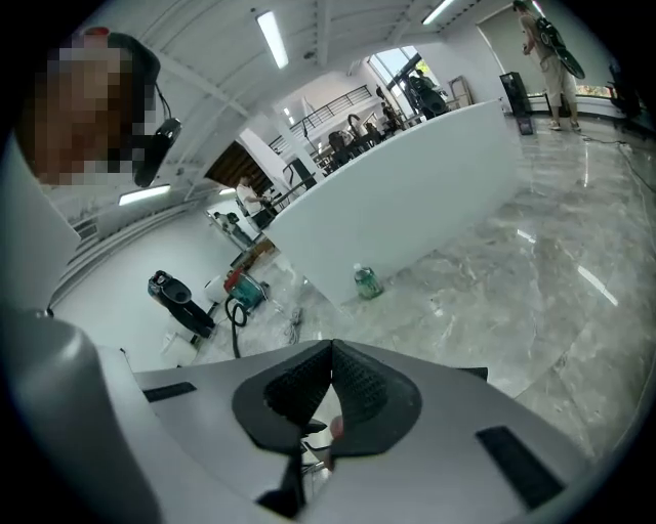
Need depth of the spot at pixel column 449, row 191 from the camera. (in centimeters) Approx. 56.0 centimeters.
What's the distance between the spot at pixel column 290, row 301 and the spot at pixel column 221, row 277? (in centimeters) Approx. 293.9 centimeters.
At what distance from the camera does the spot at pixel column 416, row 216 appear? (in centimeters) Approx. 62.1 centimeters.
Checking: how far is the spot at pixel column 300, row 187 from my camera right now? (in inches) Approx. 140.1 inches.
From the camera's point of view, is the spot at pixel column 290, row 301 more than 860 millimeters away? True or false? True.
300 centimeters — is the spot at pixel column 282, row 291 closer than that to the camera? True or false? True.
